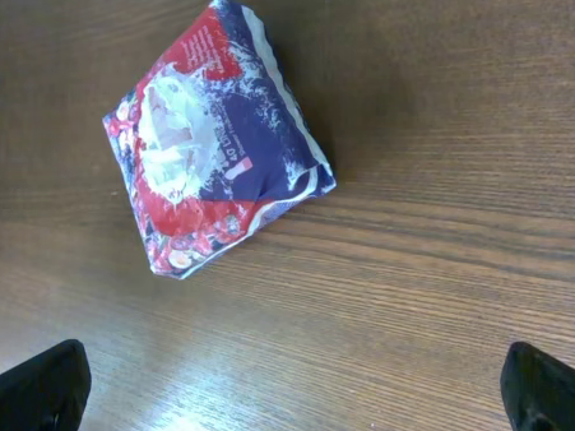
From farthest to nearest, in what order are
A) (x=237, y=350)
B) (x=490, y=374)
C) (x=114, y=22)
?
(x=114, y=22)
(x=237, y=350)
(x=490, y=374)

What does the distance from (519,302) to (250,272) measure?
0.533 ft

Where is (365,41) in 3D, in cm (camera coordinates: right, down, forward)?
(4.8, -10.6, 25.1)

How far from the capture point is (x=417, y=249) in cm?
22.7

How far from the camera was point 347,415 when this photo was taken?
0.791 ft

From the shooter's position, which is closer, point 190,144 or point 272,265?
point 190,144

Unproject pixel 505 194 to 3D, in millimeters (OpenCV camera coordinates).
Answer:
(110, -11, 206)

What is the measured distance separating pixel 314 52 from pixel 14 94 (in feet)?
1.287

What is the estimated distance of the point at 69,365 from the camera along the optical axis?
0.291ft

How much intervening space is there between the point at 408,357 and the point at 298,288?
77mm

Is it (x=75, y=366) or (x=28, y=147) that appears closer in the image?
(x=75, y=366)

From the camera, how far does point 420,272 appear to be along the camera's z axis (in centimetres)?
22.5

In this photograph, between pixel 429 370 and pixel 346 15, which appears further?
pixel 346 15

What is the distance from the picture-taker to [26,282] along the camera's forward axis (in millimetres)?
434

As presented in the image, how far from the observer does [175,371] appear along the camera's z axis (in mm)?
315

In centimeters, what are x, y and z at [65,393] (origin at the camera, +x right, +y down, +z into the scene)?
(-4.7, 3.7, 8.7)

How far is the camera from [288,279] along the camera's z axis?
26.8cm

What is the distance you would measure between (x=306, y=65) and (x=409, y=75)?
0.232ft

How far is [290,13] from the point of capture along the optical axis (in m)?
0.282

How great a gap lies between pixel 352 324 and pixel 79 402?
0.174 metres

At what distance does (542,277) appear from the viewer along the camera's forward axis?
7.68 inches

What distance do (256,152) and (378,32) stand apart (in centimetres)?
10.8

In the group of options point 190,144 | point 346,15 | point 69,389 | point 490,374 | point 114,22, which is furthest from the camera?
point 114,22
